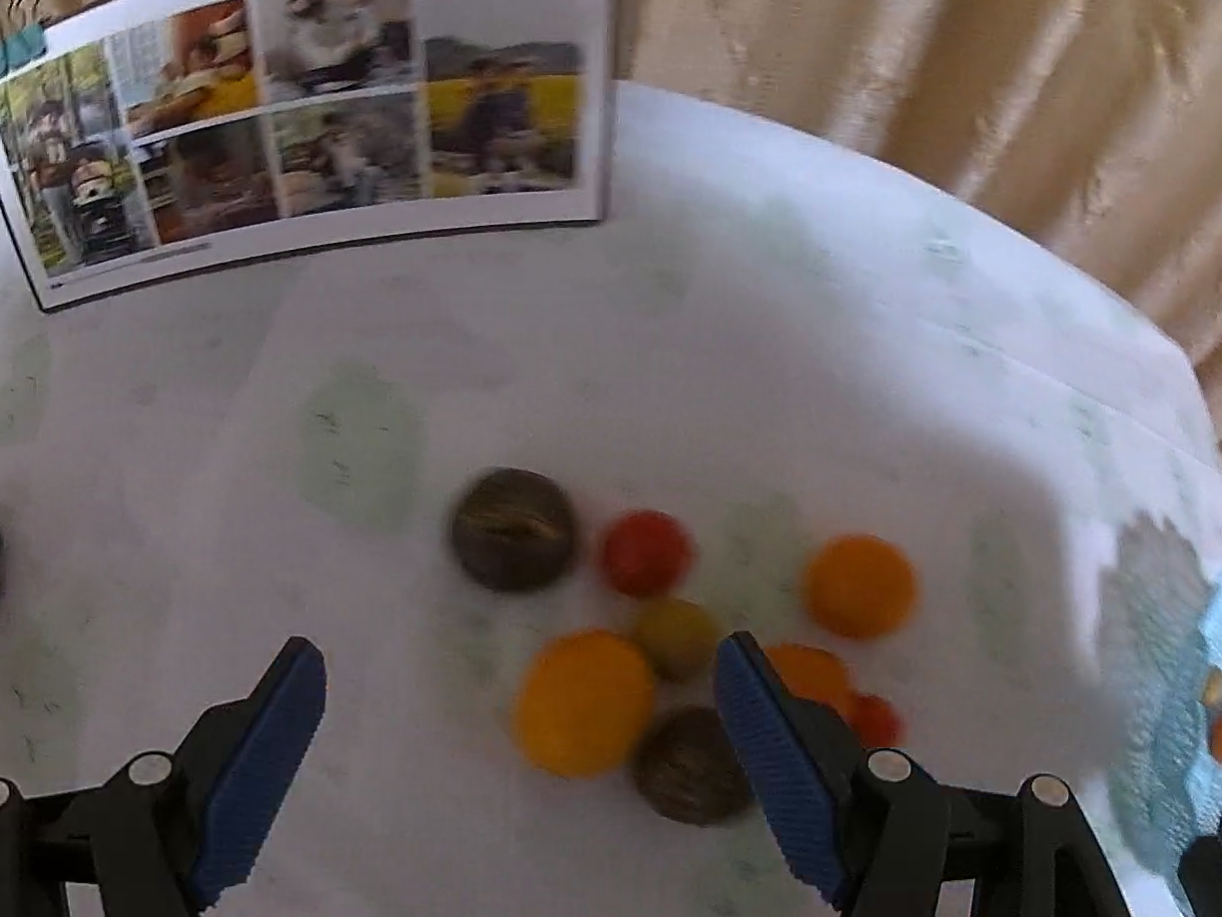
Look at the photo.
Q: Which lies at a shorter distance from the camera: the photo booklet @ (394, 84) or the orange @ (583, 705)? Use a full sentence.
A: Comparing the photo booklet @ (394, 84) and the orange @ (583, 705), the smaller distance from the camera belongs to the orange.
